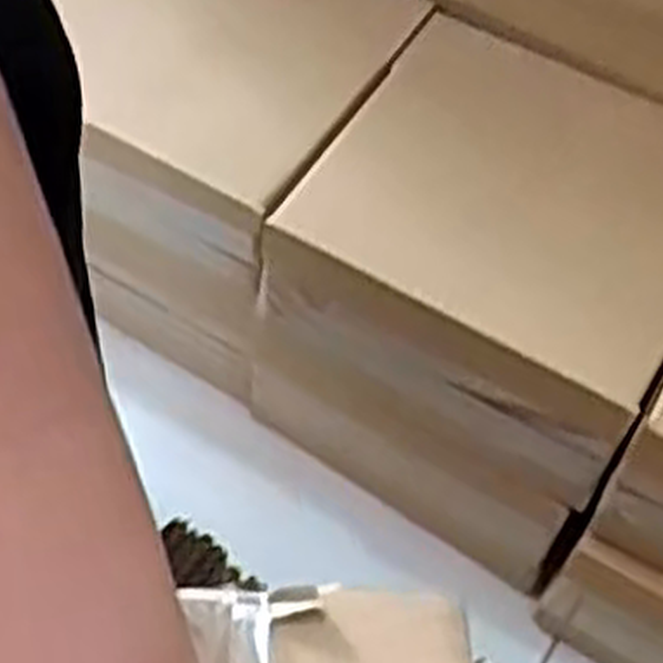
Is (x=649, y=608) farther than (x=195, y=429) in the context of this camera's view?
No

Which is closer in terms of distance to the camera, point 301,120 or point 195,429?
point 301,120

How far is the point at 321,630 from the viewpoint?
28.8 centimetres

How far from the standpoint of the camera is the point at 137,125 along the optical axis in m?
0.675

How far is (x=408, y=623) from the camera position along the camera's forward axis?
0.291 metres

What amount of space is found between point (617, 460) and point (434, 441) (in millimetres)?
126

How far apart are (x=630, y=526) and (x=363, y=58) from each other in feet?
0.927

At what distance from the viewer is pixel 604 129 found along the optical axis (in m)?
0.691

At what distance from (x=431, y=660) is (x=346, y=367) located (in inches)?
17.23

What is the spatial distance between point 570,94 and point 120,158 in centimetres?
24.5

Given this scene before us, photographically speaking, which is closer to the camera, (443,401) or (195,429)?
(443,401)

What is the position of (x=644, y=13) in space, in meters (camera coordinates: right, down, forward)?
(0.160, -0.165, 0.676)

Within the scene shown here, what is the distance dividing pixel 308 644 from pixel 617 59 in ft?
1.611

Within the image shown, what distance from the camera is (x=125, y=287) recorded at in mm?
767

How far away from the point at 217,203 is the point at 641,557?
28.0 cm

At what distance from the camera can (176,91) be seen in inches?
27.22

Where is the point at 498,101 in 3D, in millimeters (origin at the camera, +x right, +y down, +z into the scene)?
(89, -124, 699)

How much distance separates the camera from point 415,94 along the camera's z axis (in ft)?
2.297

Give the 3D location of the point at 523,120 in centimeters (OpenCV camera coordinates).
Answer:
(10.1, -11.3, 69.4)

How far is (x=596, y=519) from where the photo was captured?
0.670m

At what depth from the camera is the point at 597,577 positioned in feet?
2.301
